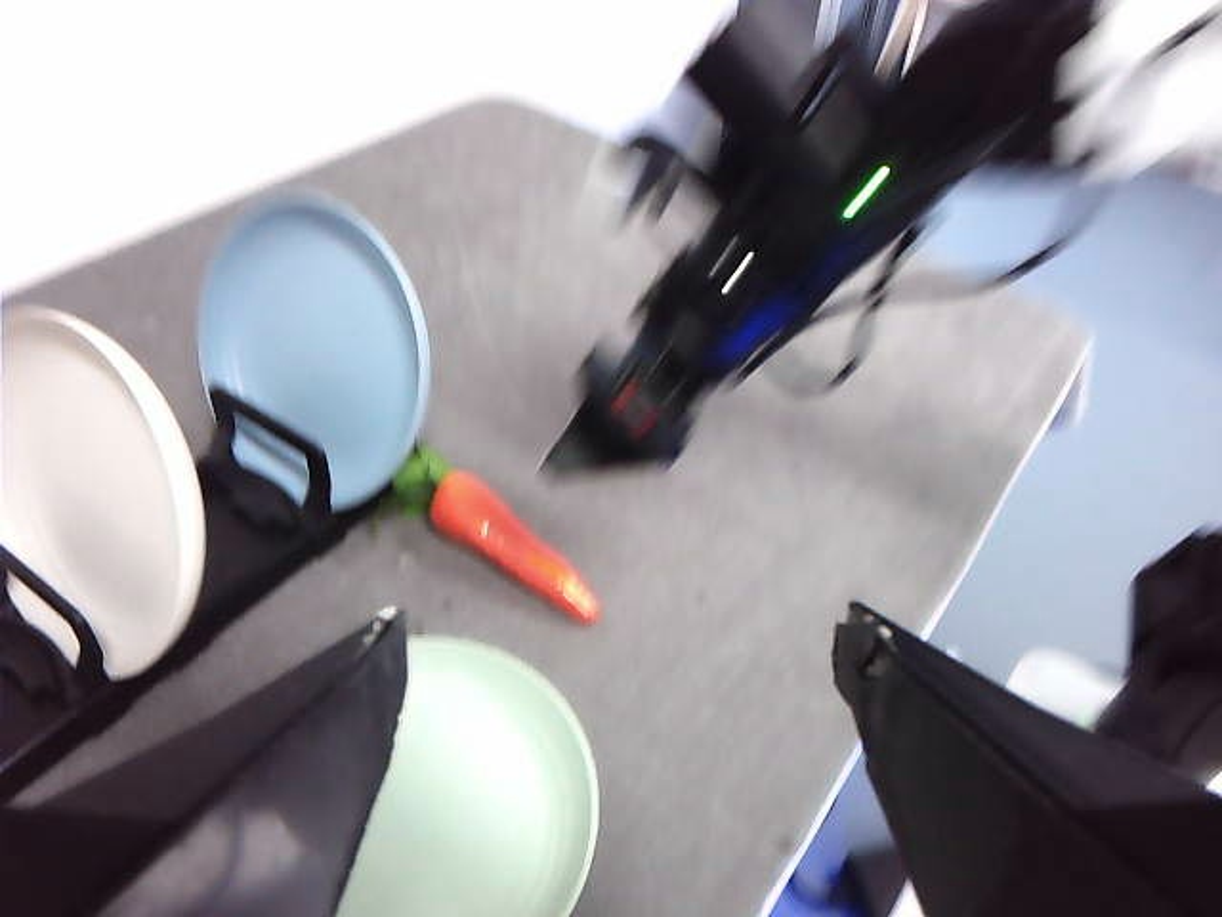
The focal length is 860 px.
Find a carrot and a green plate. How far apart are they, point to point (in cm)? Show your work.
Carrot: pixel (506, 541), depth ~ 57.3 cm
Green plate: pixel (487, 791), depth ~ 47.5 cm
Gap in the image plane ~ 12.7 cm
Depth gap = 57.3 - 47.5 = 9.8 cm
Total distance = sqrt(gap in the image plane**2 + depth gap**2) = sqrt(12.7**2 + 9.8**2) = 16.0 cm
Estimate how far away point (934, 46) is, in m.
0.376
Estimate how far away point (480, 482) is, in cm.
64.7
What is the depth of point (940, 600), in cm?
60.2
